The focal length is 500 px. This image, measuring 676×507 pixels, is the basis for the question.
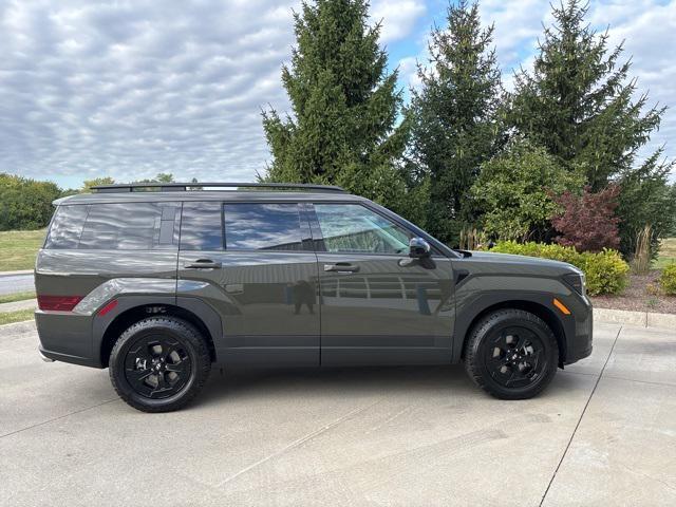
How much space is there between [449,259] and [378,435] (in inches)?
62.3

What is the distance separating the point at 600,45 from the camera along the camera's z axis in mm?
13539

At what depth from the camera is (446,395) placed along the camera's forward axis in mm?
4469

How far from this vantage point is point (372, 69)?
40.6ft

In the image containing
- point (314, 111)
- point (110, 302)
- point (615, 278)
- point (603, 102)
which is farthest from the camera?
point (603, 102)

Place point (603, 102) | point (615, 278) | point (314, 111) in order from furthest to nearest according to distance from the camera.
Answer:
point (603, 102) → point (314, 111) → point (615, 278)

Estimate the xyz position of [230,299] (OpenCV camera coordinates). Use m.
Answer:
(-0.88, 0.38, 4.14)

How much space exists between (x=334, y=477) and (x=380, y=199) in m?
8.97

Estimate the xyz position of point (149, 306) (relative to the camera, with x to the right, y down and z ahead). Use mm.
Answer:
(-1602, 453, 4258)

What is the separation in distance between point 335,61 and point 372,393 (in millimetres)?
9604

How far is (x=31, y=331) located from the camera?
7.27 m

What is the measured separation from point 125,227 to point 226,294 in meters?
1.06

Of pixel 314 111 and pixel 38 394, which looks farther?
pixel 314 111

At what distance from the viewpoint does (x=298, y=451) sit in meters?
3.39

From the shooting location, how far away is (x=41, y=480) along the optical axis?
3070mm

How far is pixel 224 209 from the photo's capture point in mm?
4340

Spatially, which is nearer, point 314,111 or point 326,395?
point 326,395

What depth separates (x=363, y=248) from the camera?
14.0 feet

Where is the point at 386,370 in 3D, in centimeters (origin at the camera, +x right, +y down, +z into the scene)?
(51, 123, 527)

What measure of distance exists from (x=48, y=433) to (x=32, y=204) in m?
89.3

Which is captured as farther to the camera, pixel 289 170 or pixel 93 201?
pixel 289 170

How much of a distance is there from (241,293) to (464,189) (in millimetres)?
11345

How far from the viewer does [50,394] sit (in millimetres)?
4680
